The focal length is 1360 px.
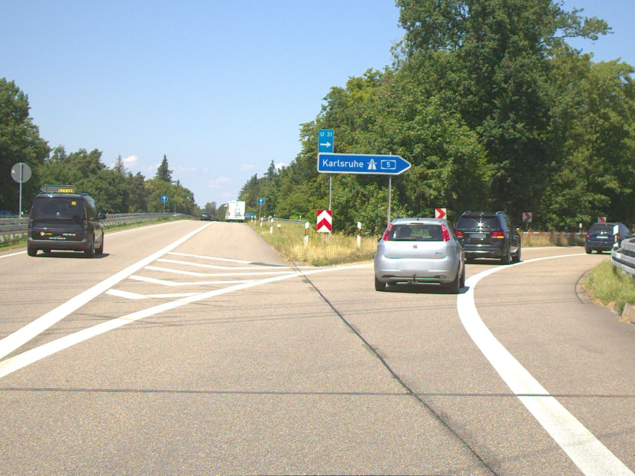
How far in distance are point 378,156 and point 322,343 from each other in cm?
4258

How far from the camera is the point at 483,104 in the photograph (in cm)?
7429

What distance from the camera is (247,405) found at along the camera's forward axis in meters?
10.7

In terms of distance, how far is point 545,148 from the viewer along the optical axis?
7594cm

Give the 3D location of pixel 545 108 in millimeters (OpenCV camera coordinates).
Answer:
(12613, -7096, 74928)

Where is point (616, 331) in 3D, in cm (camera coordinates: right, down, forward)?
(411, 128, 1860)

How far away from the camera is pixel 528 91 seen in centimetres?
7211

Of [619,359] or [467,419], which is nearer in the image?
[467,419]

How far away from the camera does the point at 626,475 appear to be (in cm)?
815

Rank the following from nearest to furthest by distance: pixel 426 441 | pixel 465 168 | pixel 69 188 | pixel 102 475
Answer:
pixel 102 475
pixel 426 441
pixel 69 188
pixel 465 168

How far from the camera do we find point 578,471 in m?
8.18

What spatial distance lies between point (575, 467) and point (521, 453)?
478mm

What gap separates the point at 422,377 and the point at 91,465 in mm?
5154

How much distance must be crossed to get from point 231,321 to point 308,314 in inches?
70.4

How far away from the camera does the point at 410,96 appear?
245ft

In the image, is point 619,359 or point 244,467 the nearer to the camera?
point 244,467

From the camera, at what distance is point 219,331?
17.1 m

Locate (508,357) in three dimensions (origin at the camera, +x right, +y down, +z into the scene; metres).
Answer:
(2.07, 1.29, 14.65)

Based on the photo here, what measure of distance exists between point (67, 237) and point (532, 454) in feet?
95.1

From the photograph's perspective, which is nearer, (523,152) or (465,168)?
(465,168)

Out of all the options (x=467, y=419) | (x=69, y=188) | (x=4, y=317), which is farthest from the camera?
(x=69, y=188)

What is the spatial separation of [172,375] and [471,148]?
181ft

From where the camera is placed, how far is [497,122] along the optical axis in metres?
72.6
